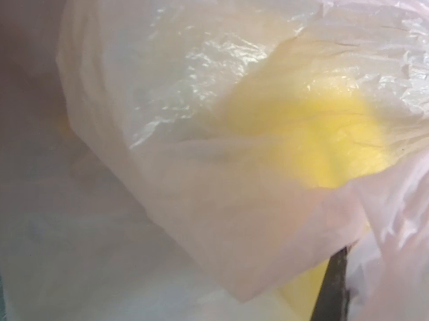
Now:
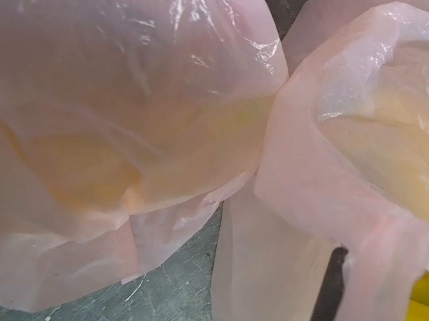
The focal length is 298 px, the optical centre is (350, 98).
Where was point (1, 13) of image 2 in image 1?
out of view
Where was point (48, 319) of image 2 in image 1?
out of view
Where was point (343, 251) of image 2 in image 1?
moved
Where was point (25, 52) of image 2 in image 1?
out of view
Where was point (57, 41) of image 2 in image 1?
out of view
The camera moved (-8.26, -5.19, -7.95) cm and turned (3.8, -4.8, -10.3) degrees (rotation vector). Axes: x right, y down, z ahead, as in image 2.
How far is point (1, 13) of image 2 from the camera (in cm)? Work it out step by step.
Match in image 1: out of view, so can't triangulate
Estimated depth: about 7.9 cm
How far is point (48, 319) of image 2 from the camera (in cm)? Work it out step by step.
Match in image 1: out of view, so can't triangulate
Estimated depth: about 17.7 cm
